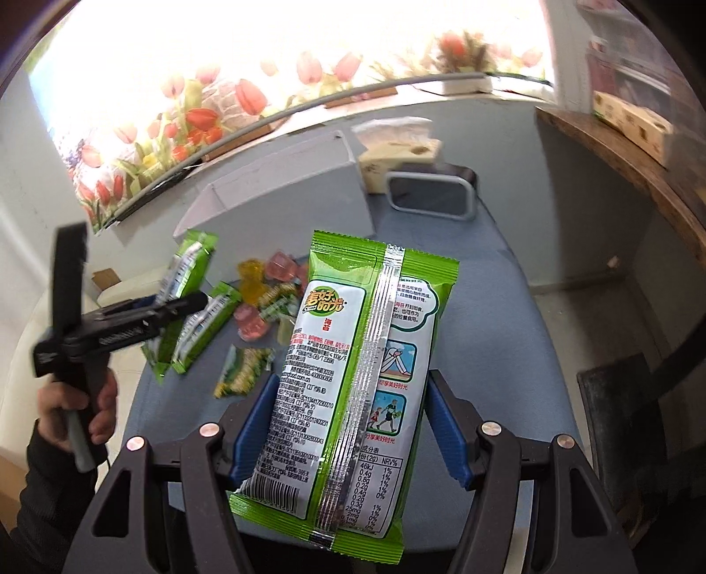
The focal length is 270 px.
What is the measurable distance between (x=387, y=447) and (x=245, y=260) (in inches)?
14.09

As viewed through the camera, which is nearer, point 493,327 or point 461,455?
point 461,455

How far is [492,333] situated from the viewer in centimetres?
24.2

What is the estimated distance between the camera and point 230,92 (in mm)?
422

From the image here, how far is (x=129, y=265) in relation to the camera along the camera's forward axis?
863 millimetres

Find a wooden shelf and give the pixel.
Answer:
(618, 155)

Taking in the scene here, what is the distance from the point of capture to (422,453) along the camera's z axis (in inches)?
7.70

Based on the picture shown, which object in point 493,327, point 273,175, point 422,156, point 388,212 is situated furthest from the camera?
point 273,175

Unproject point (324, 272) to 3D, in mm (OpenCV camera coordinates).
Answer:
(-11, -16, 131)

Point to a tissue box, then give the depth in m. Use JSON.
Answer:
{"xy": [397, 155], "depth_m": 0.387}

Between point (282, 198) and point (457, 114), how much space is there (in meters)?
0.462

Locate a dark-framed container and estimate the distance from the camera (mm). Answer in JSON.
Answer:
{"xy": [433, 194], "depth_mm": 353}

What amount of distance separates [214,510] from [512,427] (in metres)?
0.228

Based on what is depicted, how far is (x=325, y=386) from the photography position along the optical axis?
0.343 ft

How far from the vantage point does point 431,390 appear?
10.3 centimetres

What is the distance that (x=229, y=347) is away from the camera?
1.078ft

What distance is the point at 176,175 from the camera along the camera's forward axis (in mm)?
591

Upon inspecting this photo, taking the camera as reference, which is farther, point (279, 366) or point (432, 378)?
point (279, 366)

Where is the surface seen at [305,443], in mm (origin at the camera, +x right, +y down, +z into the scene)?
(-17, 54, 95)

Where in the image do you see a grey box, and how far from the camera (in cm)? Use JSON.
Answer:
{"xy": [287, 190], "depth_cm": 31.8}

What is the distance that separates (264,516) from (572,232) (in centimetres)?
101.0
